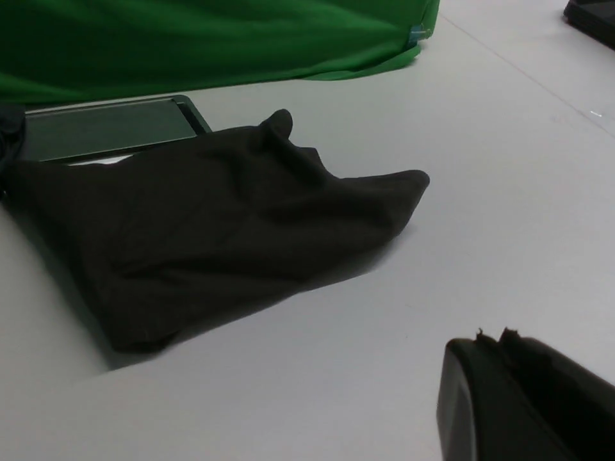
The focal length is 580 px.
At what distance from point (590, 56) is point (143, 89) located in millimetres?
811

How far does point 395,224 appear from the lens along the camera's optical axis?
0.592 metres

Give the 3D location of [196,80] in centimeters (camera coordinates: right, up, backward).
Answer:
(-15.0, 20.2, -77.5)

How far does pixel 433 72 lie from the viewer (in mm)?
941

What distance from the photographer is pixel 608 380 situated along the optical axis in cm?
53.6

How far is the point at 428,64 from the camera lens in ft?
3.140

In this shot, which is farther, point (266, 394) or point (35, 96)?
point (35, 96)

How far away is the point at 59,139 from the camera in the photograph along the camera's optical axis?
65.0 centimetres

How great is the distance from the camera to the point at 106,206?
0.532 metres

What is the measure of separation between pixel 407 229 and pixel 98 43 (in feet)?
1.377

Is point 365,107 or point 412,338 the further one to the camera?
point 365,107

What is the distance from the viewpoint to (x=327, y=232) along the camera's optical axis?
0.556 meters

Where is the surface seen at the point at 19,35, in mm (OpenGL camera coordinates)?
(-317, 215, -627)

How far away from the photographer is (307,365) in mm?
488

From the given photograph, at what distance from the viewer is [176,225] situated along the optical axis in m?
0.541

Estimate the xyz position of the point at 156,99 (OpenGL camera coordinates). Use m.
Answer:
(-0.197, 0.171, -0.748)

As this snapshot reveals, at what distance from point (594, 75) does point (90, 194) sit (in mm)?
885

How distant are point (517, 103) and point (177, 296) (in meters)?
0.659

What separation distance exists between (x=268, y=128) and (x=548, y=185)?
14.45 inches

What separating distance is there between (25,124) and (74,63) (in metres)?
0.097

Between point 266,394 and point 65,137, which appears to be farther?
point 65,137

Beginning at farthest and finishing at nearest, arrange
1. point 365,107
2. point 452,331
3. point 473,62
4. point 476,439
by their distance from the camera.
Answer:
point 473,62 > point 365,107 > point 452,331 > point 476,439

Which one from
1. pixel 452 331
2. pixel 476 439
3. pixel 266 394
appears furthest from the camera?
pixel 452 331
